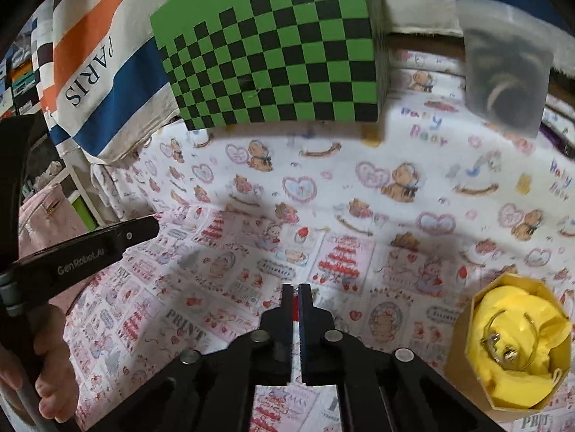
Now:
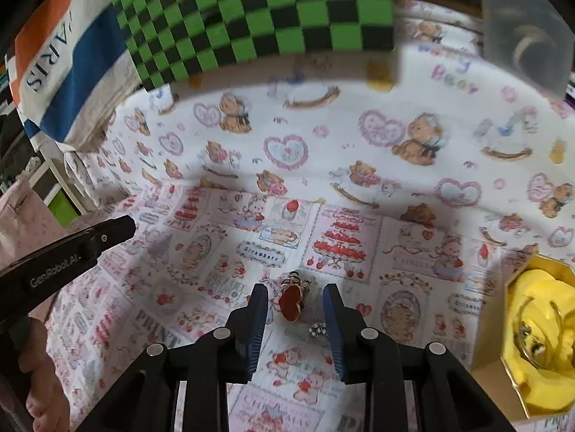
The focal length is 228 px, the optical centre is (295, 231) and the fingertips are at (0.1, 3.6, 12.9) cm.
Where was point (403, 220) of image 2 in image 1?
[393, 246]
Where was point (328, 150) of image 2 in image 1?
[332, 190]
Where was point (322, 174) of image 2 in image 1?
[327, 208]
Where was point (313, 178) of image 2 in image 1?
[320, 211]
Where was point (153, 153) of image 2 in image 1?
[184, 178]
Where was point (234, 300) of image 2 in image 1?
[253, 305]
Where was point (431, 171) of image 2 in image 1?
[412, 207]
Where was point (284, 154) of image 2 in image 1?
[298, 191]
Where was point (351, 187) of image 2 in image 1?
[350, 219]
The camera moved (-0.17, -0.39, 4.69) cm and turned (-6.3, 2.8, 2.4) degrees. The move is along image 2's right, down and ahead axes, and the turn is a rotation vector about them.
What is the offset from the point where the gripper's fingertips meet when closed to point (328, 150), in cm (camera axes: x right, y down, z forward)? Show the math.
Match in image 1: (332, 190)
Lens distortion: too large to triangulate
Estimated depth ~ 15.4 cm
Right of the camera ~ 2.3 cm
Down from the camera ~ -5.7 cm
From the fingertips = (right, down, depth) - fingertips = (2.3, -5.7, 15.4) - (0.1, 3.6, 12.9) = (2.2, -9.3, 2.5) cm
Between the fingers? no
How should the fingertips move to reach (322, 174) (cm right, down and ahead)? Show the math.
Match in image 1: (327, 208)
Lens distortion: small
Corrected for the turn = (327, 208) rotated by (6.3, -2.8, -2.4) degrees = (315, 181)
Disparity in x = 315 - 322 = -7 px, too small to triangulate
Estimated depth ~ 17.3 cm
Right of the camera = (x - centre x) * depth / focal length = (322 - 295) * 17.3 / 228 = 2.0 cm
Down from the camera = (y - centre y) * depth / focal length = (174 - 231) * 17.3 / 228 = -4.3 cm
From the fingertips = (right, down, depth) - fingertips = (2.0, -4.3, 17.3) - (0.1, 3.6, 12.9) = (1.9, -7.9, 4.4) cm
Between the fingers? no
